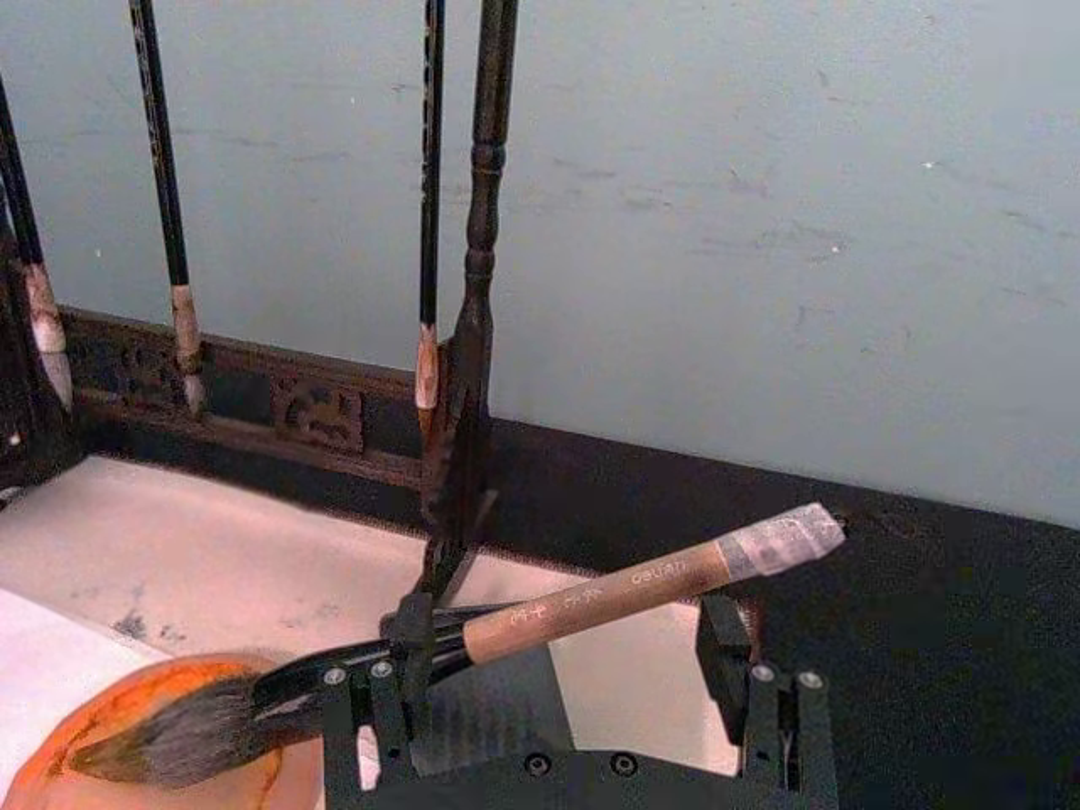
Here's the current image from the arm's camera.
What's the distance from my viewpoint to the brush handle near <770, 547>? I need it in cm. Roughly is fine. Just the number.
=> 19
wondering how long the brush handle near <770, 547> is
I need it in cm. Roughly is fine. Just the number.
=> 11
